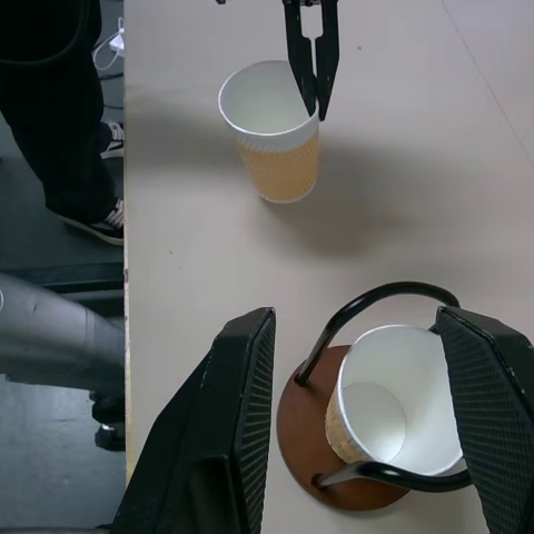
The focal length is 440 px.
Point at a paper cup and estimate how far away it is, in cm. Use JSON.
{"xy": [261, 105], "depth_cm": 33.3}
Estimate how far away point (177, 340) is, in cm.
31.0
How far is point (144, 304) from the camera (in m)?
0.320
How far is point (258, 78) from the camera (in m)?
0.321
